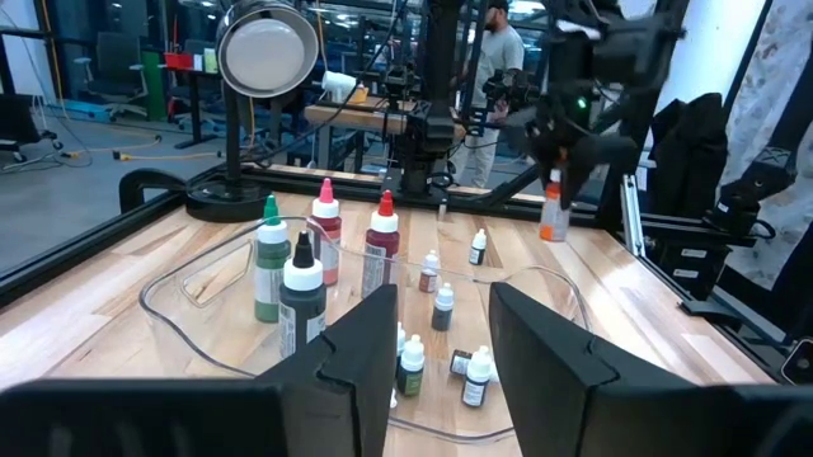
Q: How far must the arm move sideways so the gripper is aligned with the bottle located at 302,296 (centimetres)? Digits only. Count left as positive.
A: 7.9
Q: If the gripper moves 30 centimeters in the direction it points, is it still short of the bottle located at 302,296, or not?
A: No.
Q: How far is the white cap located at 413,348 from the end of the gripper fingers (centimetres)? Digits only.
A: 21.9
